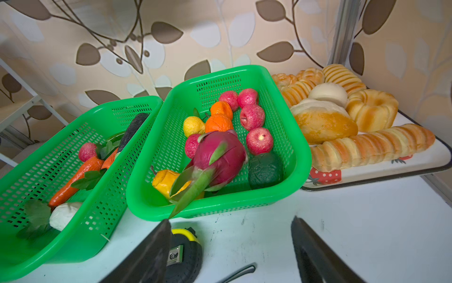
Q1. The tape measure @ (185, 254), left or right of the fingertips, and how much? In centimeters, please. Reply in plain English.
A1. Measured sideways from the fingers, the position of the tape measure @ (185, 254) is 6.0 centimetres left.

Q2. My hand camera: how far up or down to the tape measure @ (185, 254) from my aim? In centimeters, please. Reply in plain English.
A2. On the wrist cam picture, the tape measure @ (185, 254) is away from where the fingers aim, vertically, by 13.8 centimetres down.

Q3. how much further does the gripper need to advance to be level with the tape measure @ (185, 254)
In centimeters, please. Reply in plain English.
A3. The approach-axis offset between the TCP and the tape measure @ (185, 254) is 6.2 centimetres.

